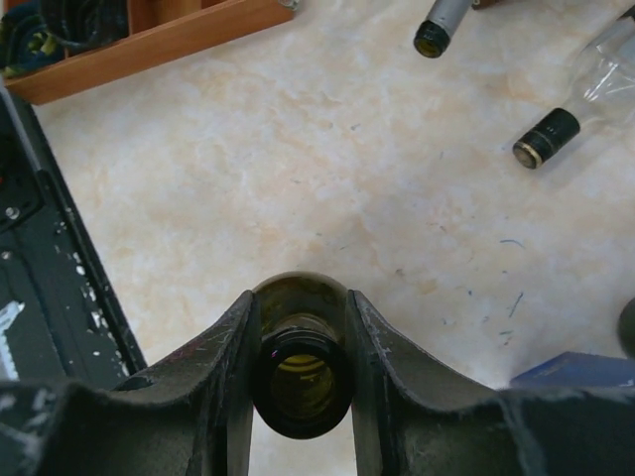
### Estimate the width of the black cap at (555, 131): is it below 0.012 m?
No.

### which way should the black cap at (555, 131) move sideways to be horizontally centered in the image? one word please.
Left.

